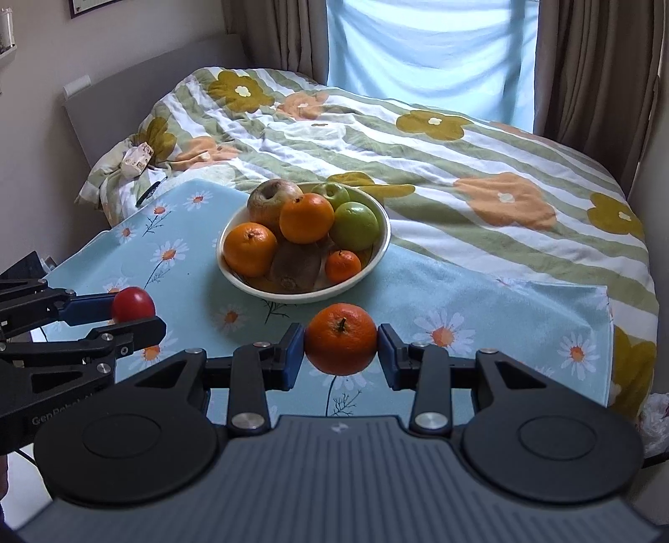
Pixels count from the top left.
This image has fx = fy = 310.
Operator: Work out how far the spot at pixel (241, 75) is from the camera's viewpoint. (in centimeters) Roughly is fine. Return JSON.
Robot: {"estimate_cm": 127}
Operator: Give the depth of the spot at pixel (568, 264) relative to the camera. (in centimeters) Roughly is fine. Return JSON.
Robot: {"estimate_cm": 53}
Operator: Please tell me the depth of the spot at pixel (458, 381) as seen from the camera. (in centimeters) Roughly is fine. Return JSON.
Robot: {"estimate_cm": 9}
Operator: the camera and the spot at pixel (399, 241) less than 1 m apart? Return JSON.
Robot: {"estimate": true}
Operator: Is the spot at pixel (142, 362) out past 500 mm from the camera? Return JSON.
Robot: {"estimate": false}
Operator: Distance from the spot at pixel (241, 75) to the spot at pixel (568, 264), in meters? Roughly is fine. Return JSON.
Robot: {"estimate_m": 1.50}
